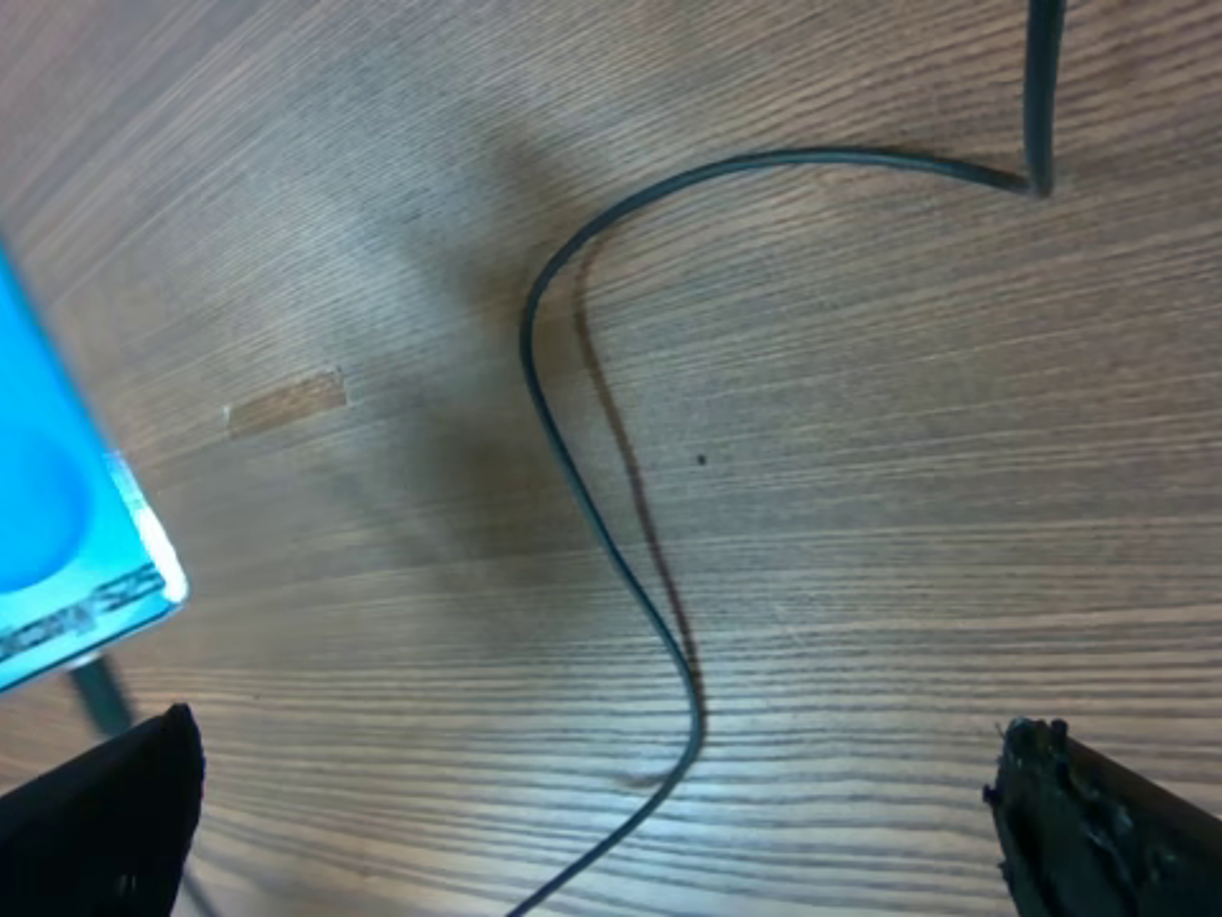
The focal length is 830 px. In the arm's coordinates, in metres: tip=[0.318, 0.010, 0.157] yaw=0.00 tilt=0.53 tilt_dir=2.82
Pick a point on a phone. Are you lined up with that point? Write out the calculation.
Phone: at (24, 569)
Spot straight below the gripper: (894, 442)
Offset right in the image ≈ -0.212 m
Offset up in the image ≈ -0.036 m
Image right, in the arm's axes = (cos(yaw), sin(yaw)) = (cos(0.00), sin(0.00)) = (1.000, 0.000)
Image up, in the arm's axes = (-sin(yaw), cos(yaw)) = (0.000, 1.000)
Move = offset right * image right + offset up * image up = -0.212 * (1.000, 0.000) + (-0.036) * (0.000, 1.000) = (-0.212, -0.036) m
Goal = tip + move = (0.318, 0.010) + (-0.212, -0.036) = (0.106, -0.026) m
Length of the move = sqrt((-0.212)^2 + (-0.036)^2) = 0.215 m
Lined up (within 0.02 m)? 0.215 >= 0.02, so no
